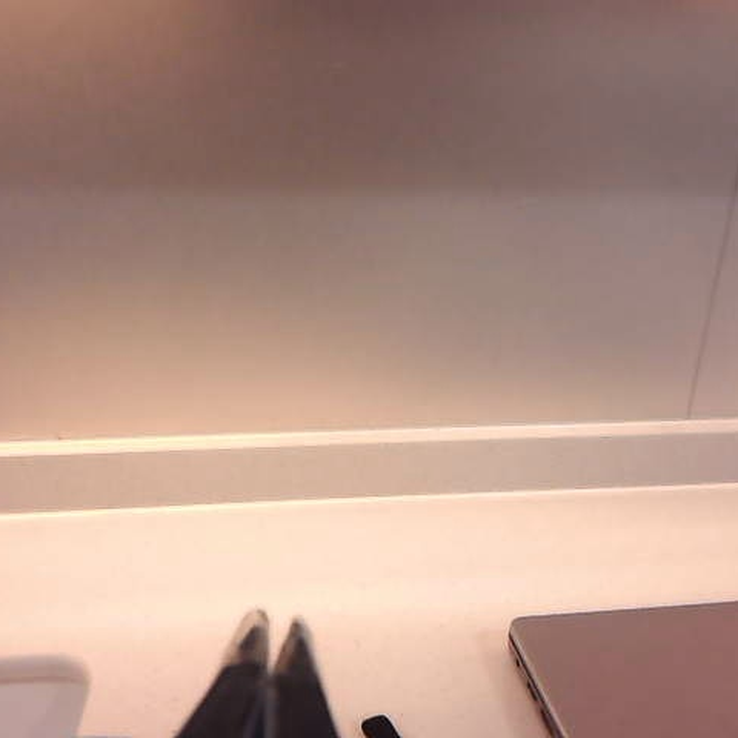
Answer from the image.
| the laptop at <723, 669> horizontal side vs hand | right |
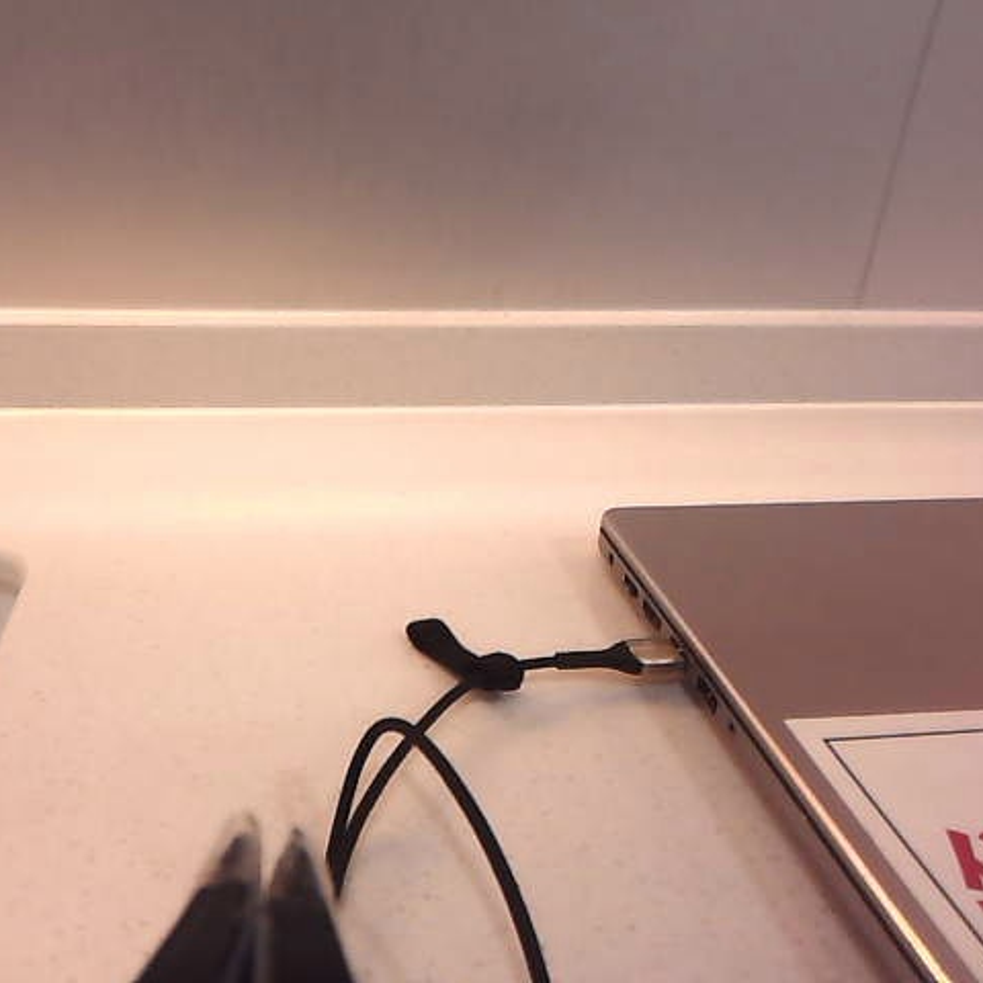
| the laptop at <828, 623> horizontal side vs hand | right |
